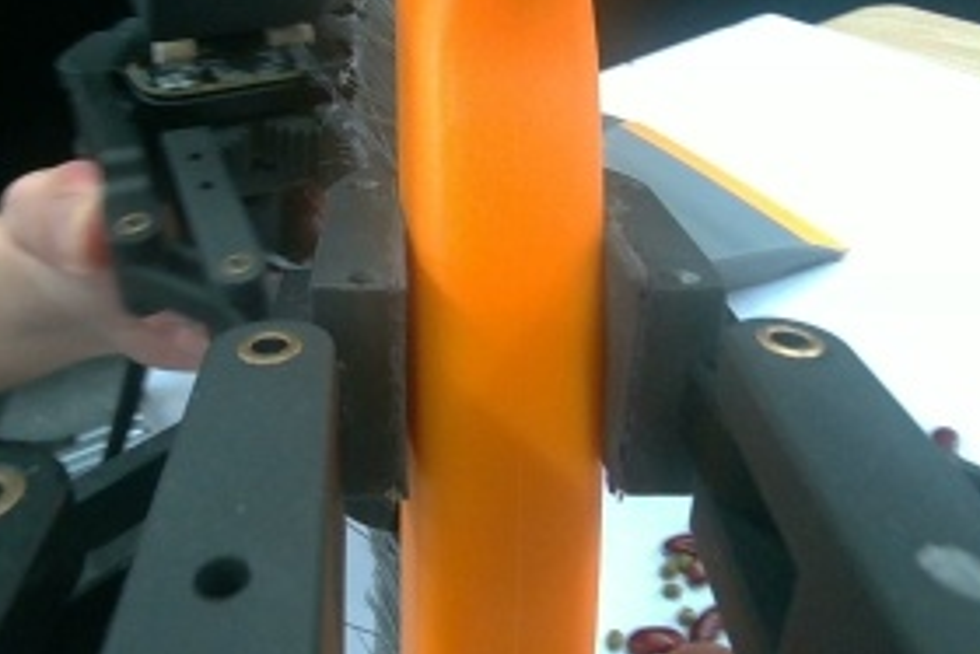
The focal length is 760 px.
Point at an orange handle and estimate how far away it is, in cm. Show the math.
Location: (498, 113)
Edges: (411, 237), (600, 237)
Size in pixels = 600 − 411 = 189 px
True size ≈ 2.1 cm
Depth = focal length × true size / size in pixels = 760 × 2.1 / 189 = 8.4 cm
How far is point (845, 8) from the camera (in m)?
1.358
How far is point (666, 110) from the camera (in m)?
0.485
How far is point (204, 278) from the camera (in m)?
0.147
